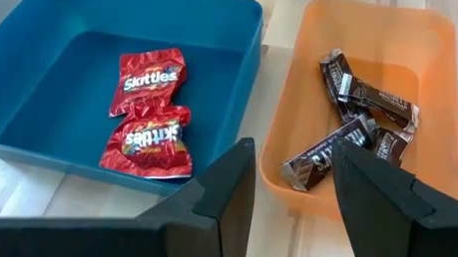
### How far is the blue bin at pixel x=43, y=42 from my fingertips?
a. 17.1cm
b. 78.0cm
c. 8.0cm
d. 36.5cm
d.

